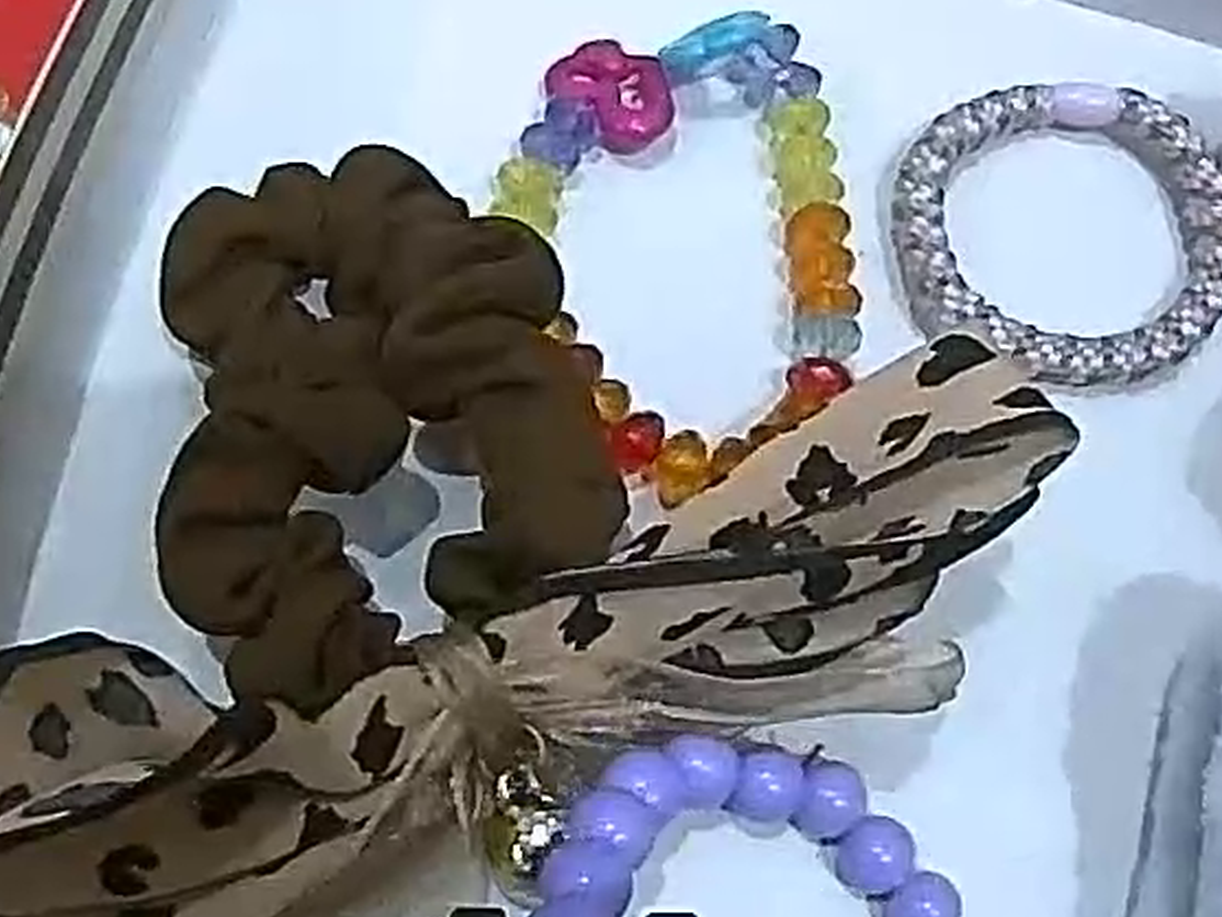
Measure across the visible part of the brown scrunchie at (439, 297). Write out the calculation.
Physical size ≈ 4.9 cm
Opposite edges: (169, 474), (568, 359)
Size in the image = sqrt((568 - 169)^2 + (474 - 359)^2) = 415 px
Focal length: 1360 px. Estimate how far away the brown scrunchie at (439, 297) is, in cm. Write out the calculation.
Distance = focal length * physical size / size in the image = 1360 * 4.9 / 415 = 16.1 cm
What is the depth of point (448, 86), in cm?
19.6
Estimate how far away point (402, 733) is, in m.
0.15
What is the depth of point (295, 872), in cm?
14.3
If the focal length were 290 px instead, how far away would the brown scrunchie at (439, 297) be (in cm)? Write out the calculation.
Distance = focal length * physical size / size in the image = 290 * 4.9 / 415 = 3.4 cm
